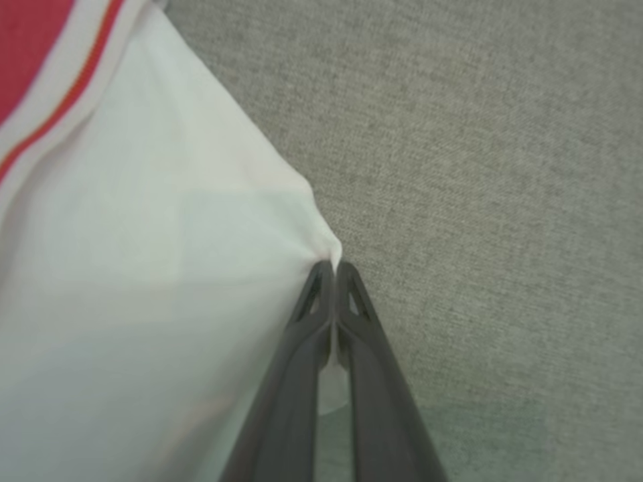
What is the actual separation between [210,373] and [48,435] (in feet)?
0.160

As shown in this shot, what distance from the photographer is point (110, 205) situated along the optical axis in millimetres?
86

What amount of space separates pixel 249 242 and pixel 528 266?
0.087m

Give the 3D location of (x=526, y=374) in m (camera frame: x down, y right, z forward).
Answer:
(0.044, 0.067, 0.106)

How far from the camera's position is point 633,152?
0.108 m

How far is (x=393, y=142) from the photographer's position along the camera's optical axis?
0.096 m

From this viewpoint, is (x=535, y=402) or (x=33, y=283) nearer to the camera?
(x=33, y=283)

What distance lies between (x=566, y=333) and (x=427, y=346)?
0.160 feet

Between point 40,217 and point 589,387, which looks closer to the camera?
point 40,217

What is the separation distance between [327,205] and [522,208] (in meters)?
0.062

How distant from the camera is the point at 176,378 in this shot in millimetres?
94

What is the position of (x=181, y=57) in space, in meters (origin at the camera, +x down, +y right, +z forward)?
(-0.050, -0.038, 0.088)

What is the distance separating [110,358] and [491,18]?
0.153 m

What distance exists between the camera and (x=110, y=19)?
0.080 meters

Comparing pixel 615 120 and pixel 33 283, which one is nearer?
pixel 33 283

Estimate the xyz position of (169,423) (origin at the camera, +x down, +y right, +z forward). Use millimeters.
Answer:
(54, -45, 95)

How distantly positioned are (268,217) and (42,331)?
0.070 metres

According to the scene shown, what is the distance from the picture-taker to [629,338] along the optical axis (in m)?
0.110

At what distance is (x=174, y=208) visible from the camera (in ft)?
0.291

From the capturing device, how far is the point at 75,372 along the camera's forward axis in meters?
0.090

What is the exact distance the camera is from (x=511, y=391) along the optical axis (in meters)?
0.106
